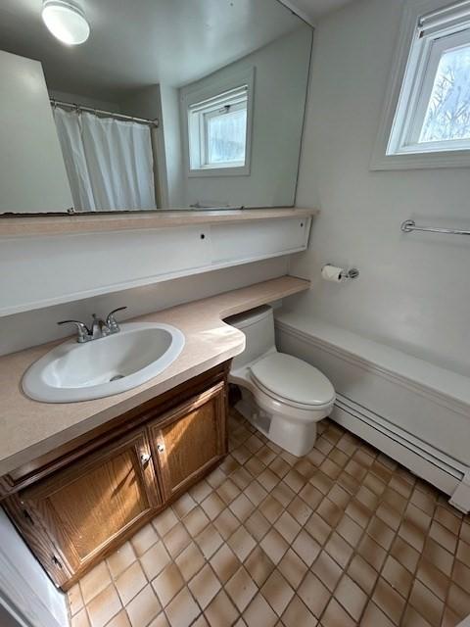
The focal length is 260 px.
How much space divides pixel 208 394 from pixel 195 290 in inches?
22.8

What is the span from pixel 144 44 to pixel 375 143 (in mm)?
1094

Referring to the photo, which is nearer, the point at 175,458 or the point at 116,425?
the point at 116,425

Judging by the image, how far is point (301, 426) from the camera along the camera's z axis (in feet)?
4.64

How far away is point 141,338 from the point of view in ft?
3.63

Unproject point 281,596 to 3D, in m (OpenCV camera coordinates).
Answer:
(0.17, 1.05, 0.96)

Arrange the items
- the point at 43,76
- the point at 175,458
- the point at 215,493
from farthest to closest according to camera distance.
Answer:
the point at 215,493 > the point at 175,458 > the point at 43,76

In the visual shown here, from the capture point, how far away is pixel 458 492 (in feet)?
3.97

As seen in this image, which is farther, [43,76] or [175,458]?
[175,458]

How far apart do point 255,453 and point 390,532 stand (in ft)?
2.26

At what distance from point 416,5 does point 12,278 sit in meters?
1.81

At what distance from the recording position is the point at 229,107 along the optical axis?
4.36 feet

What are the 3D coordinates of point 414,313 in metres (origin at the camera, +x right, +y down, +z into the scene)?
(0.95, 0.00, 1.37)

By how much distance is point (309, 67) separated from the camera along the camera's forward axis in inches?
56.1

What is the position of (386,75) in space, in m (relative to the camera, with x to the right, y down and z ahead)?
(0.69, -1.09, 1.19)

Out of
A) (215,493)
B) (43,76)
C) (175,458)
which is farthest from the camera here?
(215,493)

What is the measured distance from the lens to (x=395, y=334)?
146cm

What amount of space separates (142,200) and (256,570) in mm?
1568

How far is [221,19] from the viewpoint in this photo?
1.12 metres

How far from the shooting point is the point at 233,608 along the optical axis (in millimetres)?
931

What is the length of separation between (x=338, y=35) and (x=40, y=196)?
1.58 m

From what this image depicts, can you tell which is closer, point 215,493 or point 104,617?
point 104,617

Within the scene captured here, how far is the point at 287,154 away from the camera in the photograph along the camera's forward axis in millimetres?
1565
